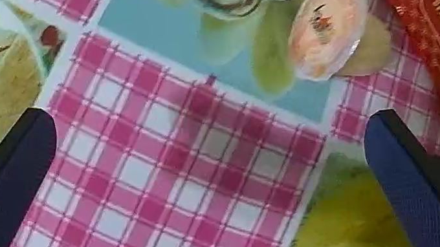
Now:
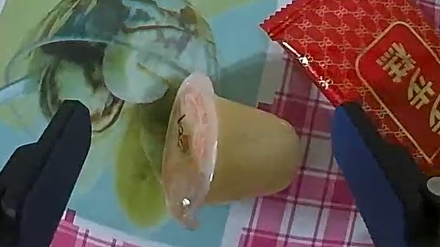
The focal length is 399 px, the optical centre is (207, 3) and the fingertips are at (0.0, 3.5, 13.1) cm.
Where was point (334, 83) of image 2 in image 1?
[407, 10]
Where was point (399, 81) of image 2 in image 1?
out of view
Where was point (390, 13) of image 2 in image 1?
out of view
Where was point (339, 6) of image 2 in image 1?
out of view
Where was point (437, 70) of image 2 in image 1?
out of view
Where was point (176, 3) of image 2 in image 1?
out of view
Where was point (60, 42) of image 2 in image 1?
out of view
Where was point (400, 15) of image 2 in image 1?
out of view
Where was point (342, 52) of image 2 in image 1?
out of view
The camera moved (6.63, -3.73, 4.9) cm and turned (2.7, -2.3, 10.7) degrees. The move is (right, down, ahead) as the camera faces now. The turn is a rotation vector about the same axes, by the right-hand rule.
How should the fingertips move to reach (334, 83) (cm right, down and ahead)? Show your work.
Match in image 1: (407, 10)
Lens distortion: too large to triangulate
Depth by eye ≈ 13.9 cm
Right of the camera ≈ 4.7 cm
Down from the camera ≈ 2.9 cm
From the fingertips = (right, down, depth) - fingertips = (4.7, 2.9, 13.9) - (0.0, 3.5, 13.1) = (4.7, -0.6, 0.8) cm
Between the fingers? maybe
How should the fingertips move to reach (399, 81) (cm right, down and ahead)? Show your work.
Match in image 1: out of view, so can't triangulate
Depth by eye ≈ 13.8 cm
Right of the camera ≈ 7.3 cm
Down from the camera ≈ 3.0 cm
From the fingertips = (right, down, depth) - fingertips = (7.3, 3.0, 13.8) - (0.0, 3.5, 13.1) = (7.3, -0.5, 0.7) cm
Between the fingers? no
